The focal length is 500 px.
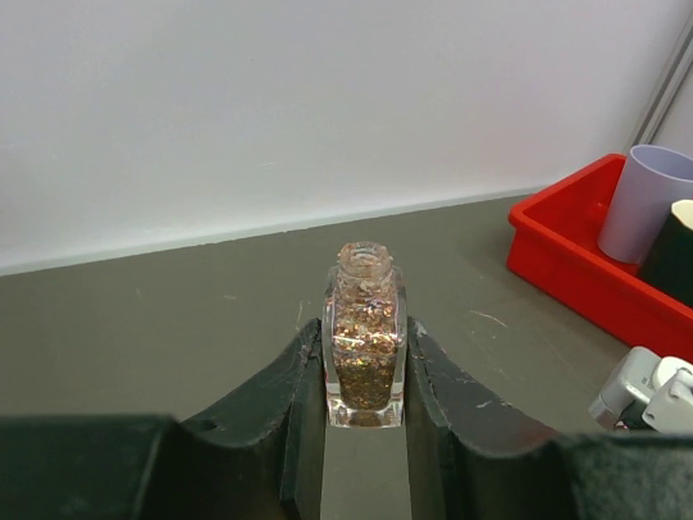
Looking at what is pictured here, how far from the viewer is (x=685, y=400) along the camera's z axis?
0.169 m

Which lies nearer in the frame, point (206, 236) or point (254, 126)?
point (254, 126)

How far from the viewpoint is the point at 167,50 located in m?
0.465

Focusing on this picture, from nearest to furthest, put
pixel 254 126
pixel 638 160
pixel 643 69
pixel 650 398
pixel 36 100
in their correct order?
1. pixel 650 398
2. pixel 36 100
3. pixel 254 126
4. pixel 638 160
5. pixel 643 69

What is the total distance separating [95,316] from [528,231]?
1.439 ft

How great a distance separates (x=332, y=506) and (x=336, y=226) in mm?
350

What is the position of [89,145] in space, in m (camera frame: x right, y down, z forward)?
(-0.248, -0.110, 0.488)

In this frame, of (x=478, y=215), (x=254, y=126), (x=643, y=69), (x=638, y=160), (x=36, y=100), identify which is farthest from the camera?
(x=643, y=69)

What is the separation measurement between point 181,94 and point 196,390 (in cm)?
28.4

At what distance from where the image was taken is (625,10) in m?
0.657

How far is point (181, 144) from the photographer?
0.523m

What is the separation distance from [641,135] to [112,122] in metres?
0.791

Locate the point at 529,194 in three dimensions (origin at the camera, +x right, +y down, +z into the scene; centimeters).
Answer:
(28.4, -10.2, 76.6)

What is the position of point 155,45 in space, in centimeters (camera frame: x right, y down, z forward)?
(-17.3, -19.5, 45.9)

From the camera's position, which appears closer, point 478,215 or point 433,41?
point 433,41

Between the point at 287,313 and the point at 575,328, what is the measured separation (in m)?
0.301

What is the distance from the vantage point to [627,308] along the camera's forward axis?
0.484 metres

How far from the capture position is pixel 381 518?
343 mm

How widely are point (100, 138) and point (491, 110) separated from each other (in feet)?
1.554

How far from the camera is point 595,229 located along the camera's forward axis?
67.6 cm

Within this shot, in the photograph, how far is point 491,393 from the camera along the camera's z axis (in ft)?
0.299

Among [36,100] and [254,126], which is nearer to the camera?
[36,100]

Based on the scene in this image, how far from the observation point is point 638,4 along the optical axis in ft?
2.161
